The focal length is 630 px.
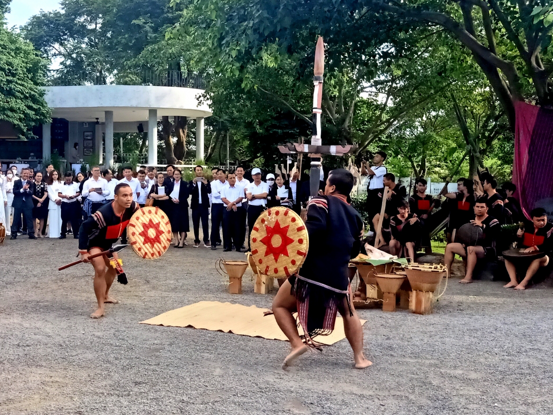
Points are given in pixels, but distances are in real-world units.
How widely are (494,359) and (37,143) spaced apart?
3215 centimetres

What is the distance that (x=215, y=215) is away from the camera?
1328cm

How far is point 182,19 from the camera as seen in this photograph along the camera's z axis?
1378 centimetres

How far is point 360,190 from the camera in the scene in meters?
23.1

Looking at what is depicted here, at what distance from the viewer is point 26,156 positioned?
111 feet

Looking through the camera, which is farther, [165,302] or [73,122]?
[73,122]

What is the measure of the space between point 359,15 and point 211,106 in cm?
1178

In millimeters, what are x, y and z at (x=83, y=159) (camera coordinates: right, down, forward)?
(-10606, -2622, 34618)

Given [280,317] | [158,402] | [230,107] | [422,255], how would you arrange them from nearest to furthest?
[158,402], [280,317], [422,255], [230,107]

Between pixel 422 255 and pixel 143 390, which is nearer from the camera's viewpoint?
pixel 143 390

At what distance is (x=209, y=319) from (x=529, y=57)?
7.49 metres

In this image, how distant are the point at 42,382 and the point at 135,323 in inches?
79.3

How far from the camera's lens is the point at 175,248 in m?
13.5

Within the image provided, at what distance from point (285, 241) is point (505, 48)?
12.9 metres

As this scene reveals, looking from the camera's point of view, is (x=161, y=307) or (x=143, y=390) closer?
(x=143, y=390)

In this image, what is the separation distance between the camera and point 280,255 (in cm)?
513

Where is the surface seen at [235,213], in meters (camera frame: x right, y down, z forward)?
(-0.85, 0.12, 12.92)

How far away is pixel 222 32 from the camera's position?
10.3 m

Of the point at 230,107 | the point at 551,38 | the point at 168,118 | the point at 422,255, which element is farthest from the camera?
the point at 168,118

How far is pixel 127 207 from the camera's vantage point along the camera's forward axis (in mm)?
7297

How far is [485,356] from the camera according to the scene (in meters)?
5.68

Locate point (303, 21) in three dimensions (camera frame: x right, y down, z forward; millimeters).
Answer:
(434, -3016, 10226)

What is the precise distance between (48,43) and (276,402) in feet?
129
